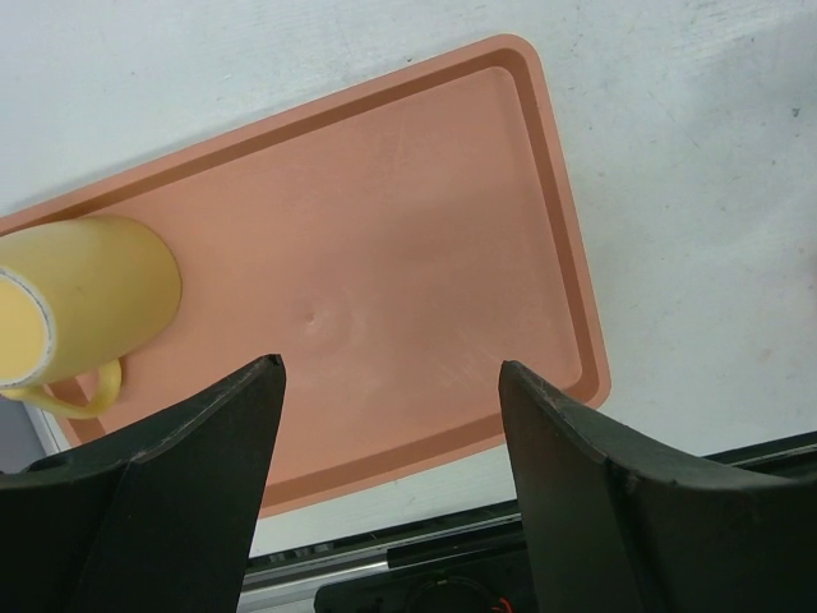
**Question:** Tearing strips off a print of this image starting at its bottom, which of the handle or the mug is torn away first?
**Answer:** The handle.

**Question:** If you spun the picture half a turn, which of the handle or the mug would sit lower in the frame?
**Answer:** The mug.

